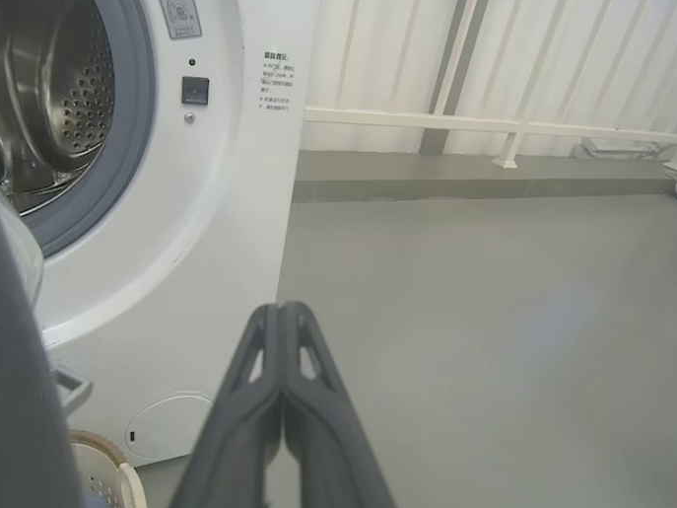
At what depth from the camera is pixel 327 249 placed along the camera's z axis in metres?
1.123

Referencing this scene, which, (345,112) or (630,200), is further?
(630,200)

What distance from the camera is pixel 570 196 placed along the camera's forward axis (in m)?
1.770

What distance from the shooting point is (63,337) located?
1.328 ft

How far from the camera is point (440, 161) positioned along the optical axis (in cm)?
163.7

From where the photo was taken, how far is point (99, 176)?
14.29 inches

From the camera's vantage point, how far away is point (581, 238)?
147.2 centimetres

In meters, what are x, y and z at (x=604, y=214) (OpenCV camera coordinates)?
(0.897, -0.133, 1.717)

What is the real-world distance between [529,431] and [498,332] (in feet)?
0.791

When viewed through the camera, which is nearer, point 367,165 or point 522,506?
point 522,506

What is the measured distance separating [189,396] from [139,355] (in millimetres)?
87

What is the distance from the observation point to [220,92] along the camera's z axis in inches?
14.61

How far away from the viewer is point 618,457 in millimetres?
740

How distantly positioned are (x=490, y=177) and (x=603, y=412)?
3.009 ft

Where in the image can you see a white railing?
(502, 125)

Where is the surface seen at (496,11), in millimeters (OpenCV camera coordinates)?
(437, -674, 1355)

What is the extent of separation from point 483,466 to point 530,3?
1258mm

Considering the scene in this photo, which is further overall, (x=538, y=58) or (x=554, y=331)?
(x=538, y=58)
